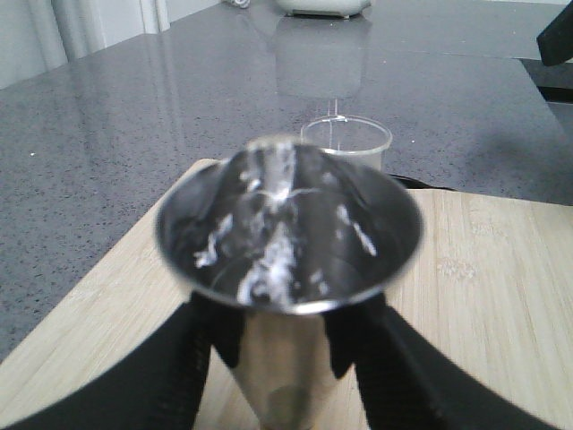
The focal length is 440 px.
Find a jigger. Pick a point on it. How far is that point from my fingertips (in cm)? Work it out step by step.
Where the fingertips would meet: pixel (285, 322), depth ≈ 11.6 cm
Jigger: pixel (283, 235), depth ≈ 11.1 cm
Forward = object depth − fingertip depth = 11.1 − 11.6 = -0.5 cm
Right of the fingertips ≈ 0.0 cm
Down from the fingertips ≈ -2.3 cm
Straight-line distance = √(forward² + right² + down²) = √((-0.5)² + 0.0² + (-2.3)²) = 2.4 cm
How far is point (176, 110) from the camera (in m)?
0.48
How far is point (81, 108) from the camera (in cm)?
48.4
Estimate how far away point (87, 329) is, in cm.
20.1
